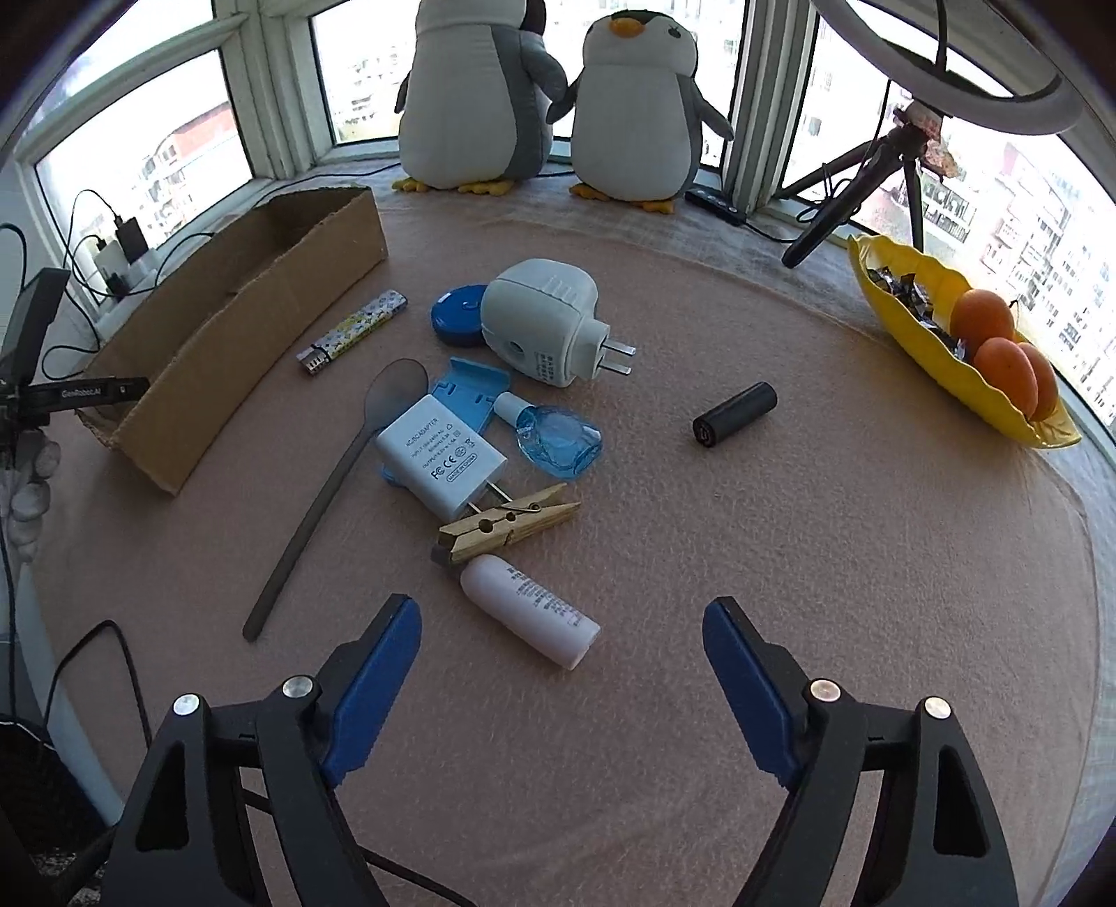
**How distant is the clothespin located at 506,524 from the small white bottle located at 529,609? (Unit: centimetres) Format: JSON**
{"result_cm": 3.4}

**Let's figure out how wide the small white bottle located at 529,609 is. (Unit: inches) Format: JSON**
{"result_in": 0.8}

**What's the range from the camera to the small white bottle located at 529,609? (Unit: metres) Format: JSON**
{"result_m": 0.146}

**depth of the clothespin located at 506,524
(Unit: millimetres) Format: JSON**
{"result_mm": 161}

